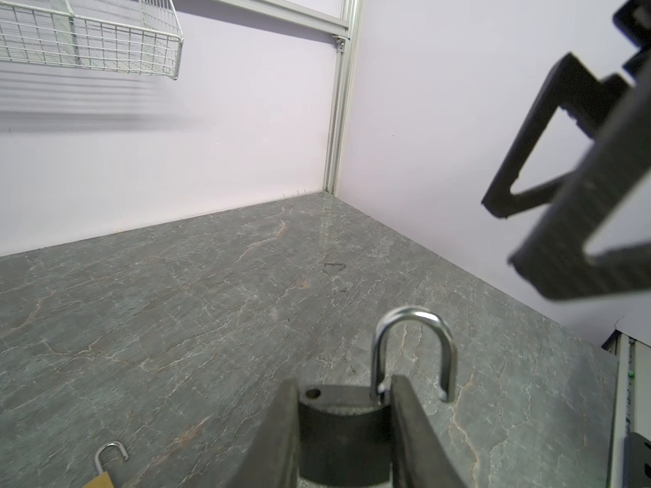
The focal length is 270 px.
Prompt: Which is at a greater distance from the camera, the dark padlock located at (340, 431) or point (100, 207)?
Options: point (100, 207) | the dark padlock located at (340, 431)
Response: point (100, 207)

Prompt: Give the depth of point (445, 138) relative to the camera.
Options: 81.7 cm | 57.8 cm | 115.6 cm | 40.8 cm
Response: 57.8 cm

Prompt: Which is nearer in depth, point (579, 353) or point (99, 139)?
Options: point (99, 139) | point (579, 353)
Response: point (579, 353)

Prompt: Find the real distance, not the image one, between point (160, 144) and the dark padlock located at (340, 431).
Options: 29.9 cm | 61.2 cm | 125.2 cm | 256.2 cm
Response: 61.2 cm

